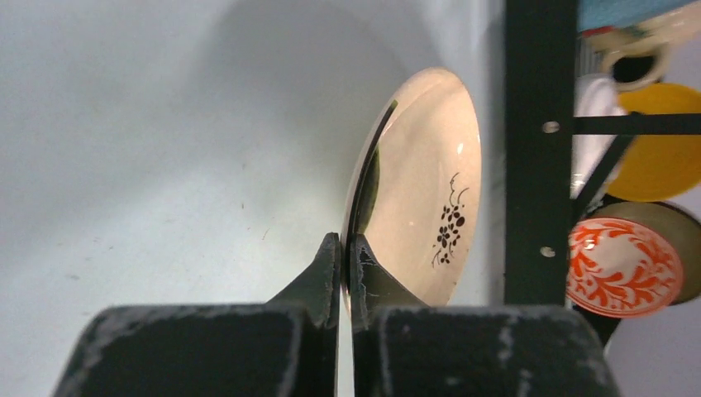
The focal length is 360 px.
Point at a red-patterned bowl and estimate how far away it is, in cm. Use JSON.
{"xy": [627, 270], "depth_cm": 40.0}
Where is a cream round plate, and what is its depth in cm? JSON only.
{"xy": [412, 203], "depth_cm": 20.4}
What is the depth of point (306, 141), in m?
0.186
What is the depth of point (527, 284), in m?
0.290
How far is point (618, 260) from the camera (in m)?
0.406
